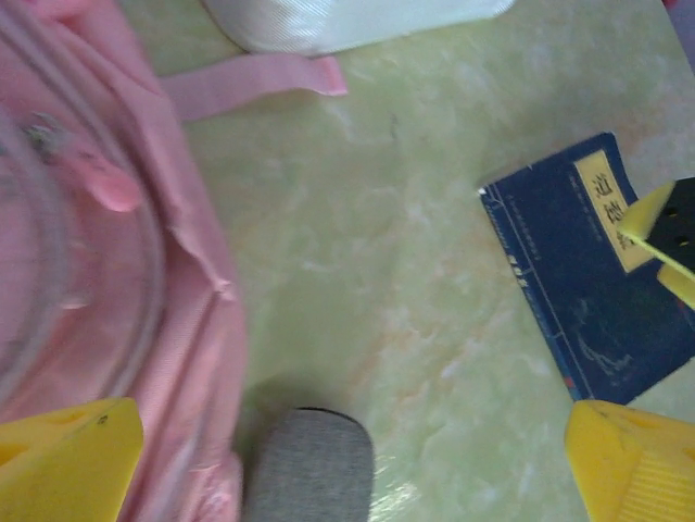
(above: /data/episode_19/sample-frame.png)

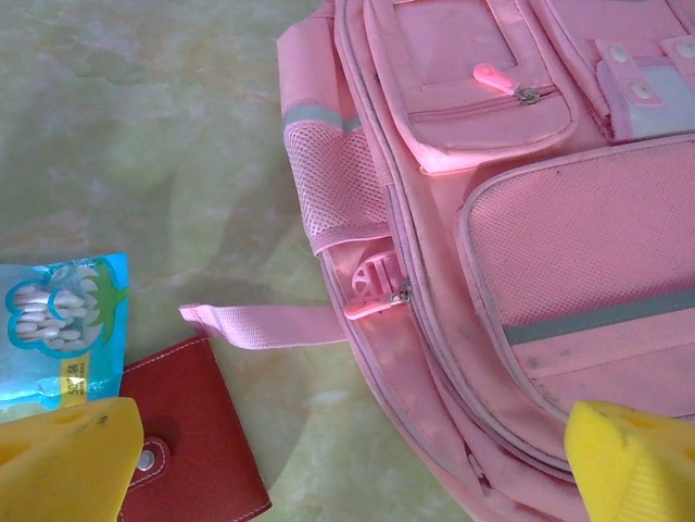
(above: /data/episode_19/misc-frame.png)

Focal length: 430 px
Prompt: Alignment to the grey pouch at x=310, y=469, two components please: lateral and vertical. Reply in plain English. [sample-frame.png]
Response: The end effector points straight at the grey pouch at x=310, y=469 after shifting 1.9 cm left and 10.4 cm down.

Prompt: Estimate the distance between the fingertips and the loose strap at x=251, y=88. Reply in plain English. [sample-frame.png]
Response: The loose strap at x=251, y=88 is located 20.6 cm from the end effector's fingertips.

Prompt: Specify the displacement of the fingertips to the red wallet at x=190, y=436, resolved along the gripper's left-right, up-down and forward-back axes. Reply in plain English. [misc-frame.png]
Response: To touch the red wallet at x=190, y=436, the robot must shift its gripper 9.0 cm left, 12.7 cm down and 8.7 cm forward.

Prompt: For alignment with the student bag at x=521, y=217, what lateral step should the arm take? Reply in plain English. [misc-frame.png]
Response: The TCP must translate sideways to align with the student bag at x=521, y=217, by 9.1 cm right.

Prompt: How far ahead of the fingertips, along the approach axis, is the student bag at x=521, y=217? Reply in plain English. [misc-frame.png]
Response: Only counting the approach direction, the student bag at x=521, y=217 is forward of the fingertip plane by 14.6 cm.

